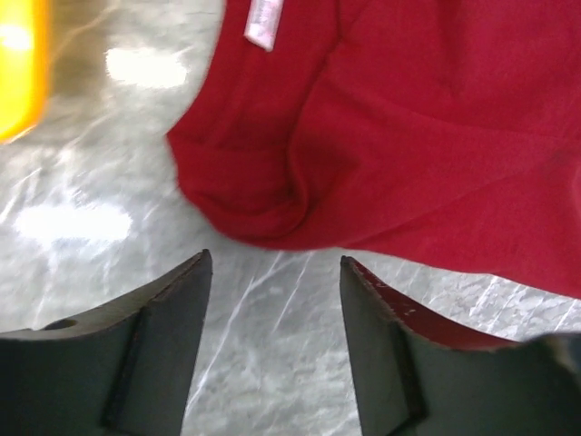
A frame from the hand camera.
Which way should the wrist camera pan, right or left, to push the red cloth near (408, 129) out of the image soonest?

left

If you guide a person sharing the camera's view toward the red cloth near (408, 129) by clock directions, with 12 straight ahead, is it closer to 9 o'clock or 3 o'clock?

3 o'clock

